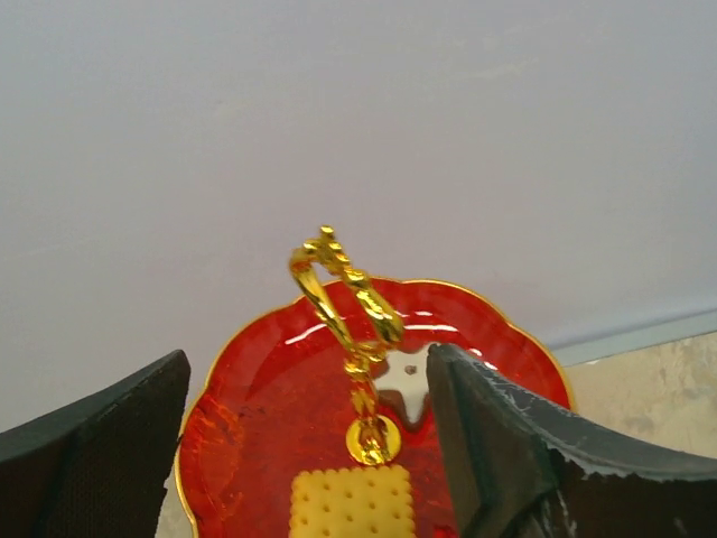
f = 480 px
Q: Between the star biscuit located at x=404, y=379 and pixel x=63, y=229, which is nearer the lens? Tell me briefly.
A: The star biscuit located at x=404, y=379 is closer to the camera.
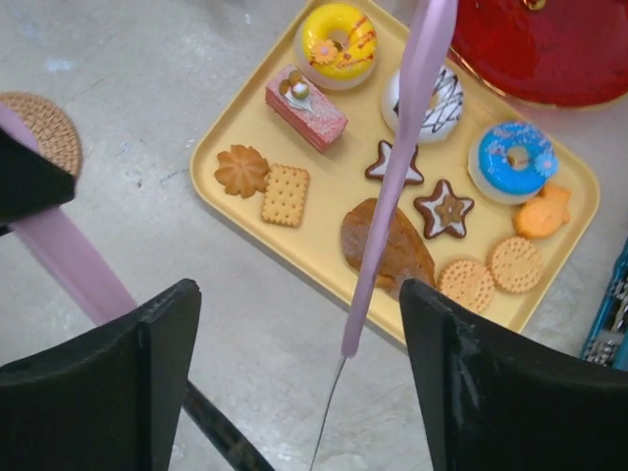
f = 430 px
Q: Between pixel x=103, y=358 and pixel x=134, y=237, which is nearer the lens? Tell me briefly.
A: Pixel x=103, y=358 is closer to the camera.
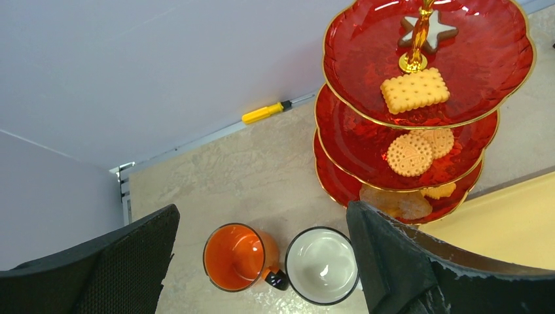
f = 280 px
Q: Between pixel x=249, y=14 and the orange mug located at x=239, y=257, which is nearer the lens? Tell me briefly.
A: Pixel x=249, y=14 is closer to the camera.
